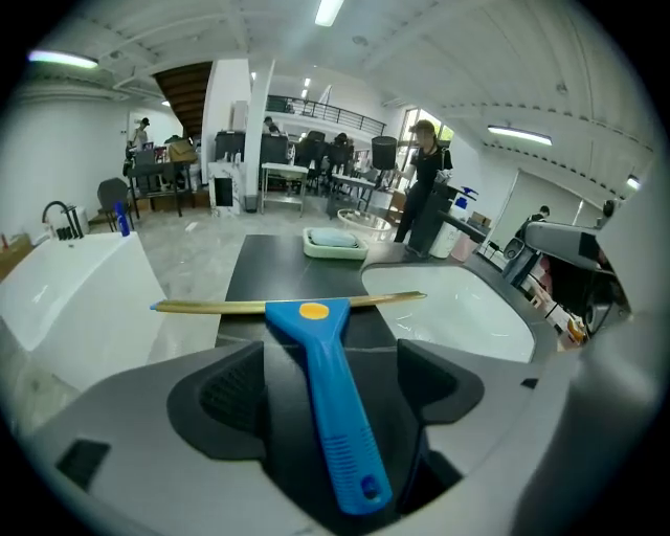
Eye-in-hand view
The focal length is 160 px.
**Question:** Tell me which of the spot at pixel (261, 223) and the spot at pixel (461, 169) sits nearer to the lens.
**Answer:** the spot at pixel (261, 223)

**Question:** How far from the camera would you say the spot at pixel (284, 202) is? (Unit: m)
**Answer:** about 3.4 m

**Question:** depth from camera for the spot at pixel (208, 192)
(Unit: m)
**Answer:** about 2.4 m

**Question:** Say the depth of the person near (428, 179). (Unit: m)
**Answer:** about 1.3 m

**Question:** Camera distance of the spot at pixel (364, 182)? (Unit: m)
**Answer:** about 2.8 m

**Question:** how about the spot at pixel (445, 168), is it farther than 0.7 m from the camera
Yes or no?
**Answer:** yes

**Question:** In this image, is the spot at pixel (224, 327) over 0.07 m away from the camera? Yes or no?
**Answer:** yes

